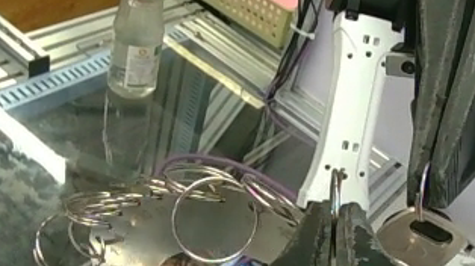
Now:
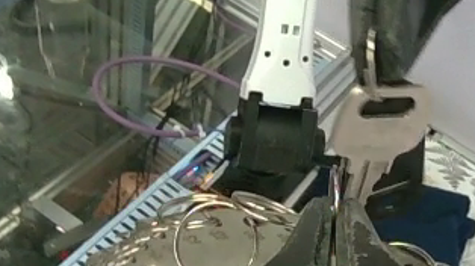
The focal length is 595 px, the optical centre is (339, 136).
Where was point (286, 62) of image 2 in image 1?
[344, 176]
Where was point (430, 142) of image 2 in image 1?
[467, 258]
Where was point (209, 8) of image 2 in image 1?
[259, 107]
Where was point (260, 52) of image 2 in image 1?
[321, 165]
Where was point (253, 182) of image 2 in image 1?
out of view
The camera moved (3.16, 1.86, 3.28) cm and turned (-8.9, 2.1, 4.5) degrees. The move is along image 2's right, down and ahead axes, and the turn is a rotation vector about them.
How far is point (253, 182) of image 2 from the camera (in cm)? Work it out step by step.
In image 1: out of view, so can't triangulate
Estimated depth ≈ 59.6 cm
